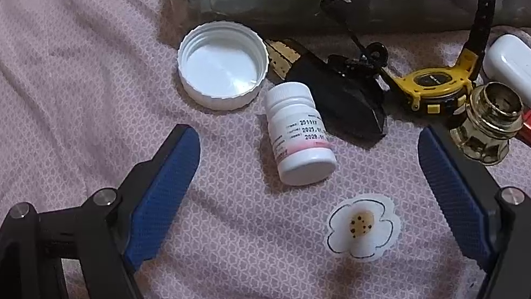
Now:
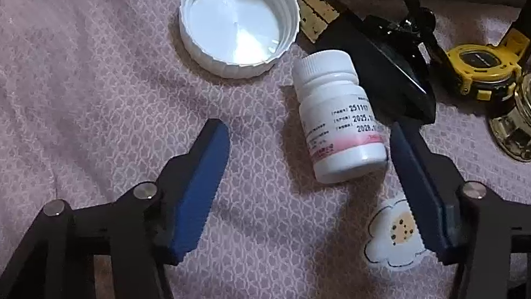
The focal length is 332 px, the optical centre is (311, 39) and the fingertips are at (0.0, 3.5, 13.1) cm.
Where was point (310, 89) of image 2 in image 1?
[274, 111]
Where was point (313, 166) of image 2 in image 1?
[277, 170]
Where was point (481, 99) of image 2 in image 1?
[432, 113]
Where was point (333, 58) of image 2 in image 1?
[291, 87]
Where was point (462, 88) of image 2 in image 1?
[412, 105]
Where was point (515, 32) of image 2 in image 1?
[467, 51]
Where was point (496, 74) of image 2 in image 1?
[446, 89]
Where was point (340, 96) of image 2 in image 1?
[294, 114]
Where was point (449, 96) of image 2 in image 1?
[406, 114]
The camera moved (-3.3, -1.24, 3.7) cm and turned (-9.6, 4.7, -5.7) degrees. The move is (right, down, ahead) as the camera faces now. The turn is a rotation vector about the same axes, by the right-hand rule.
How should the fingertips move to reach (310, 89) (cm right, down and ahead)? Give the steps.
Same point in image 1: (274, 111)
Lens distortion: small
With the camera's turn undone = (274, 111) rotated by (9.6, -4.7, 5.7) degrees = (243, 50)
Shift in x = 243 − 310 = -67 px
Pixels from centre = 243 − 311 = -68 px
Depth = (focal length × move right − pixels from centre × move ahead) ÷ shift = (332 × (-3.3) − (-68) × 3.7) ÷ (-67) = (-1095.6 − (-251.6)) ÷ (-67) = -844 ÷ (-67) = 12.6 cm
Right of the camera = (x − centre x) × depth ÷ focal length = (310 − 311) × 12.6 ÷ 332 = 0.0 cm
Down from the camera = (y − centre y) × depth ÷ focal length = (89 − 39) × 12.6 ÷ 332 = 1.9 cm
Offset = (right, down, depth) − fingertips = (0.0, 1.9, 12.6) − (0.0, 3.5, 13.1) = (0.0, -1.6, -0.5) cm
Between the fingers? maybe
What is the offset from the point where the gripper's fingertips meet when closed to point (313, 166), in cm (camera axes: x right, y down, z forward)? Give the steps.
Same point in image 1: (277, 170)
Lens distortion: small
With the camera's turn undone = (277, 170) rotated by (9.6, -4.7, 5.7) degrees = (242, 105)
Shift in x = 242 − 313 = -71 px
Pixels from centre = 242 − 311 = -69 px
Depth = (focal length × move right − pixels from centre × move ahead) ÷ shift = (332 × (-3.3) − (-69) × 3.7) ÷ (-71) = (-1095.6 − (-255.3)) ÷ (-71) = -840.3 ÷ (-71) = 11.8 cm
Right of the camera ≈ 0.1 cm
Down from the camera ≈ 4.8 cm
Offset = (right, down, depth) − fingertips = (0.1, 4.8, 11.8) − (0.0, 3.5, 13.1) = (0.1, 1.3, -1.3) cm
Between the fingers? yes
